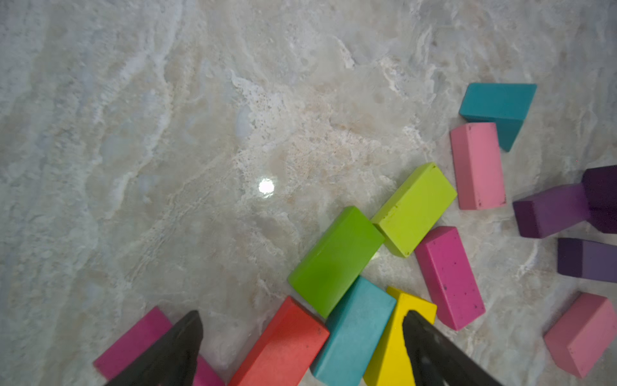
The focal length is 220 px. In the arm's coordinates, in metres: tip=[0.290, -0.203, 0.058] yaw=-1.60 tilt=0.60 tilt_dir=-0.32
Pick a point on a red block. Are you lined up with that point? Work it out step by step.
Red block: at (283, 344)
Going straight down, the gripper lands at: (291, 290)
Gap right in the picture ≈ -0.005 m
Gap up in the picture ≈ -0.026 m
Picture right, in the arm's axes = (cos(yaw), sin(yaw)) = (cos(-1.60), sin(-1.60)) = (-0.029, -1.000)
Picture up, in the arm's axes = (-sin(yaw), cos(yaw)) = (1.000, -0.029)
Move = gap right × picture right + gap up × picture up = -0.005 × (-0.029, -1.000) + (-0.026) × (1.000, -0.029) = (-0.026, 0.006) m
Goal = tip + move = (0.290, -0.203) + (-0.026, 0.006) = (0.264, -0.197) m
Distance to move = √((-0.026)² + 0.006²) = 0.027 m
Lined up (within 0.02 m)? 0.027 ≥ 0.02, so no
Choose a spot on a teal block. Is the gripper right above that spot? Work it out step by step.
Teal block: at (357, 330)
Going straight down, the gripper lands at: (291, 290)
Gap right in the picture ≈ 0.041 m
Gap up in the picture ≈ -0.024 m
Picture right, in the arm's axes = (cos(yaw), sin(yaw)) = (cos(-1.60), sin(-1.60)) = (-0.029, -1.000)
Picture up, in the arm's axes = (-sin(yaw), cos(yaw)) = (1.000, -0.029)
Move = gap right × picture right + gap up × picture up = 0.041 × (-0.029, -1.000) + (-0.024) × (1.000, -0.029) = (-0.025, -0.040) m
Goal = tip + move = (0.290, -0.203) + (-0.025, -0.040) = (0.265, -0.243) m
Distance to move = √((-0.025)² + (-0.040)²) = 0.047 m
Lined up (within 0.02 m)? 0.047 ≥ 0.02, so no
